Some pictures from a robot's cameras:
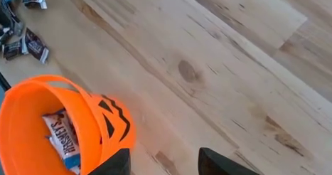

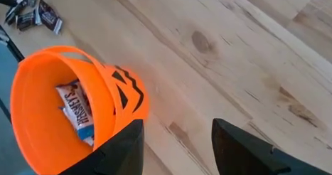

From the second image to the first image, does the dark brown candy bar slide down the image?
yes
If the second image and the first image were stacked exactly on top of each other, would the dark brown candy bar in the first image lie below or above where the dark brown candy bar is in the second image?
below
